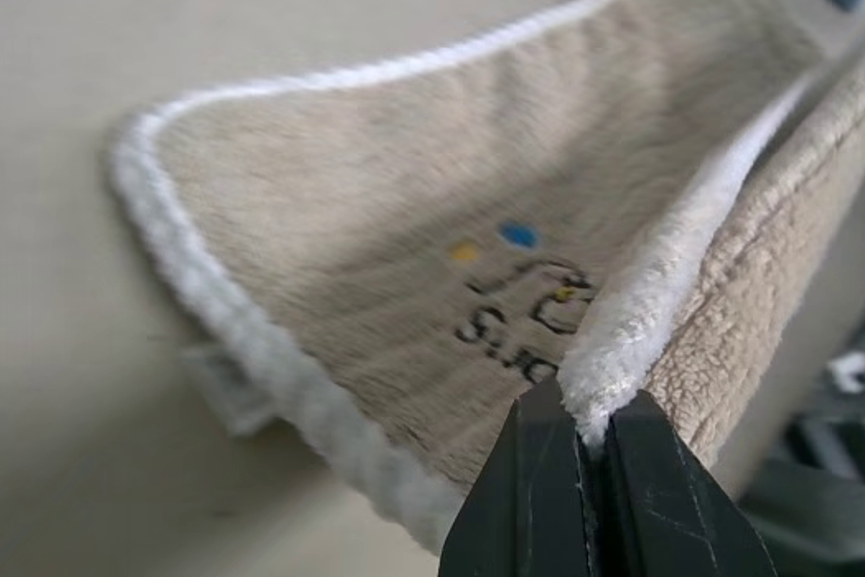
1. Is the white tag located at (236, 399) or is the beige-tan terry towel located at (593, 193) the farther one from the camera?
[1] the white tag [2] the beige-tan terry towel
2
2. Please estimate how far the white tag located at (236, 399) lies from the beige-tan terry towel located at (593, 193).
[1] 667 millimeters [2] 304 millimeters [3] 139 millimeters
3
